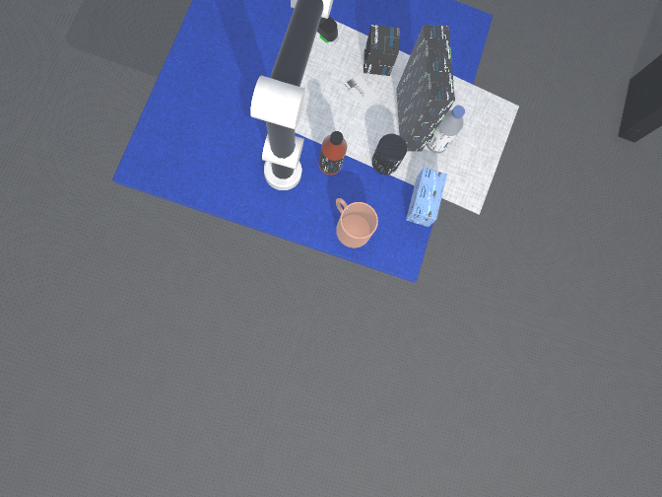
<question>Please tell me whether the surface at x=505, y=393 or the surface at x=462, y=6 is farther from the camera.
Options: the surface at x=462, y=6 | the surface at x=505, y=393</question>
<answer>the surface at x=505, y=393</answer>
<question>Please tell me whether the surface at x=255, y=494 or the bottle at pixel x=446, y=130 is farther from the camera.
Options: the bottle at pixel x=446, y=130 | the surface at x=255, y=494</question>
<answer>the surface at x=255, y=494</answer>
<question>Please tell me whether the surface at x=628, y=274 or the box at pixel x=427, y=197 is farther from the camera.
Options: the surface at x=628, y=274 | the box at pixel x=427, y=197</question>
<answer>the surface at x=628, y=274</answer>
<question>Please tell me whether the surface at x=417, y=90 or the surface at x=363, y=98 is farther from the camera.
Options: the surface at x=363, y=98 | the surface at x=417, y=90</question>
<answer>the surface at x=363, y=98</answer>
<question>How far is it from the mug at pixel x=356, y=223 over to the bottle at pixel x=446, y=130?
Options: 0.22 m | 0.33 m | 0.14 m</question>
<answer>0.33 m</answer>
